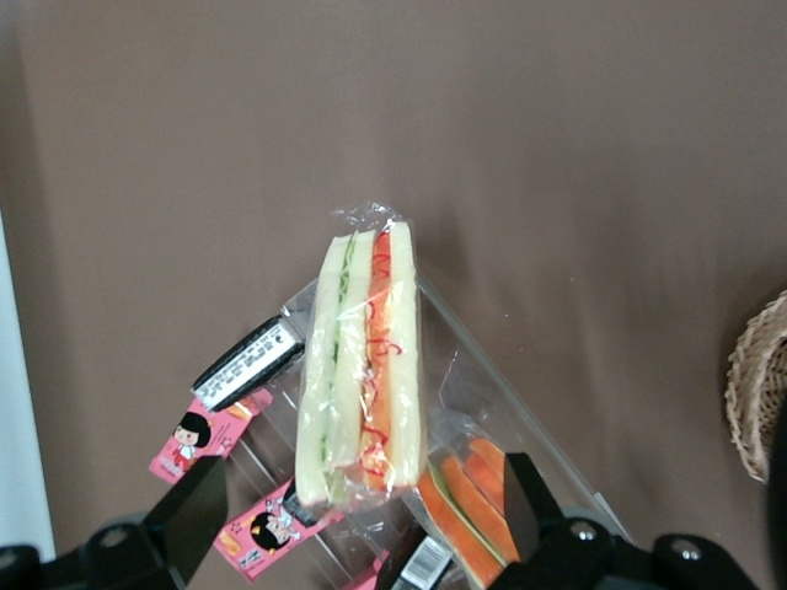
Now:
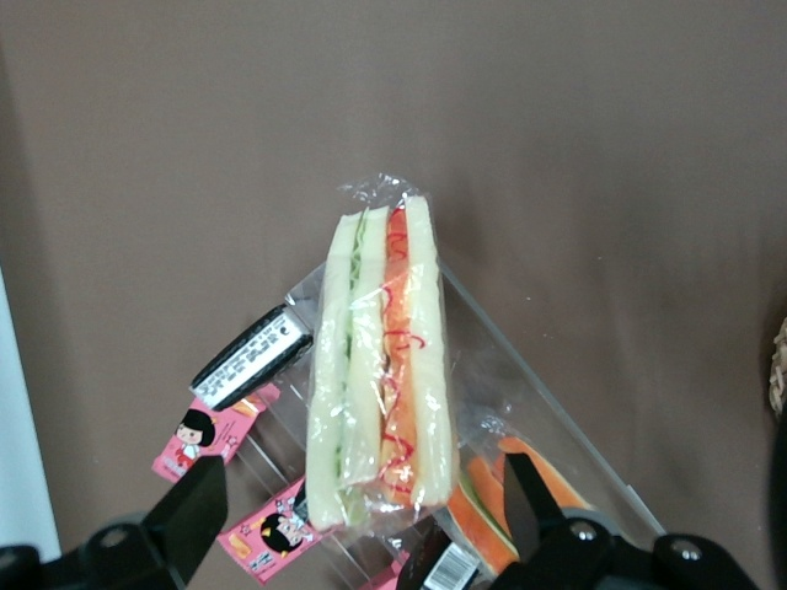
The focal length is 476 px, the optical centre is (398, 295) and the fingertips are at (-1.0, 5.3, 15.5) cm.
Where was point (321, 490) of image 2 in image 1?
[308, 472]
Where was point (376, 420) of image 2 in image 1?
[357, 415]
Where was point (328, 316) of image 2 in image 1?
[319, 325]
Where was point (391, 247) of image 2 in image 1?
[376, 267]
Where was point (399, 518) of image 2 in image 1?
[373, 496]
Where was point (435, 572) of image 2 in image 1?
[412, 563]
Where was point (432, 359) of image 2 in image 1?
[407, 364]
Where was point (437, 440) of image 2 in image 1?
[407, 432]
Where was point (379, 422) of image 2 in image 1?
[359, 416]
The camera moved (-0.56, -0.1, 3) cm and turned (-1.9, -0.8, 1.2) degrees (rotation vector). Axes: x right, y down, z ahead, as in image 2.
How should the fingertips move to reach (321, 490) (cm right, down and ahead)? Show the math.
In image 1: (308, 472)
Lens distortion: small
With the camera's turn undone = (308, 472) rotated by (1.9, 0.8, -1.2) degrees = (319, 456)
Shift in y = 456 - 490 = -34 px
Pixels from centre = 456 - 295 = 161 px
Depth = (focal length × move down - pixels from centre × move ahead) / shift = (476 × (-0.1) - 161 × 3) / (-34) = (-47.6 - 483) / (-34) = -530.6 / (-34) = 15.6 cm
Right of the camera = (x - centre x) × depth / focal length = (321 - 398) × 15.6 / 476 = -2.5 cm
Down from the camera = (y - centre y) × depth / focal length = (490 - 295) × 15.6 / 476 = 6.4 cm
From the fingertips = (right, down, depth) - fingertips = (-2.5, 6.4, 15.6) - (-1.0, 5.3, 15.5) = (-1.5, 1.1, 0.1) cm
Between the fingers? maybe
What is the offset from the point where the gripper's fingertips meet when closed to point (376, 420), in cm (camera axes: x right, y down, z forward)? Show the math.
In image 1: (357, 415)
Lens distortion: small
With the camera's turn undone = (357, 415) rotated by (1.9, 0.8, -1.2) degrees = (366, 399)
Shift in y = 399 - 420 = -21 px
Pixels from centre = 399 - 295 = 104 px
Depth = (focal length × move down - pixels from centre × move ahead) / shift = (476 × (-0.1) - 104 × 3) / (-21) = (-47.6 - 312) / (-21) = -359.6 / (-21) = 17.1 cm
Right of the camera = (x - centre x) × depth / focal length = (376 - 398) × 17.1 / 476 = -0.8 cm
Down from the camera = (y - centre y) × depth / focal length = (420 - 295) × 17.1 / 476 = 4.5 cm
From the fingertips = (right, down, depth) - fingertips = (-0.8, 4.5, 17.1) - (-1.0, 5.3, 15.5) = (0.2, -0.8, 1.6) cm
Between the fingers? no
